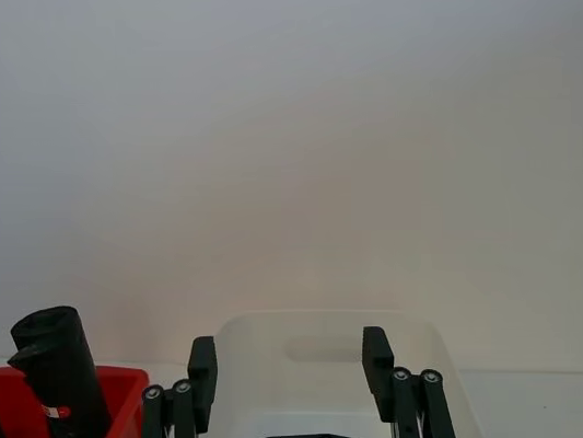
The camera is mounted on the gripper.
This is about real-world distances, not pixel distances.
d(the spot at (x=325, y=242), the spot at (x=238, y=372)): 153 millimetres
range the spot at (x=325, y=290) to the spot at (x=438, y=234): 131 millimetres
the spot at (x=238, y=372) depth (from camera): 413 millimetres
